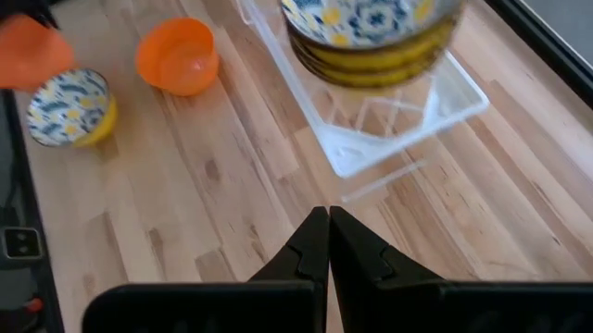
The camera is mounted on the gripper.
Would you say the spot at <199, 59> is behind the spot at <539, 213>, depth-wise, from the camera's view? Yes.
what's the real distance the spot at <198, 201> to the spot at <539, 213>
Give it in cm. 42.3 cm.
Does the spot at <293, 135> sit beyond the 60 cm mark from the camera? No.
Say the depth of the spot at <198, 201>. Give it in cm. 40.4 cm.
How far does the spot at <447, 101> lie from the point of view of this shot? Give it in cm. 25.3 cm.
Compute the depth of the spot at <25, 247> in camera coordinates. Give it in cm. 37.8 cm.
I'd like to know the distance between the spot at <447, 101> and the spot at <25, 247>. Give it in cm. 51.6 cm.
